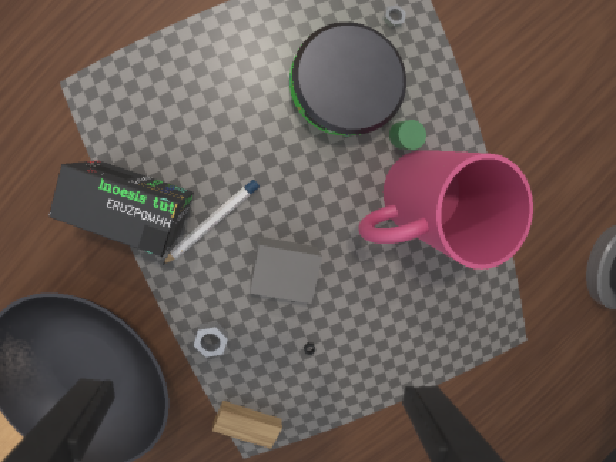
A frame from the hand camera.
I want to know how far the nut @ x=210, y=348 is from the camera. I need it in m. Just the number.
0.348
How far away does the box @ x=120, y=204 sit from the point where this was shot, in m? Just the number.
0.255
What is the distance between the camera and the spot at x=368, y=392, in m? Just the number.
0.385
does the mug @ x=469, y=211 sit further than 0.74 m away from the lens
no
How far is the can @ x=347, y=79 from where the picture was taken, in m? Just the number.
0.295
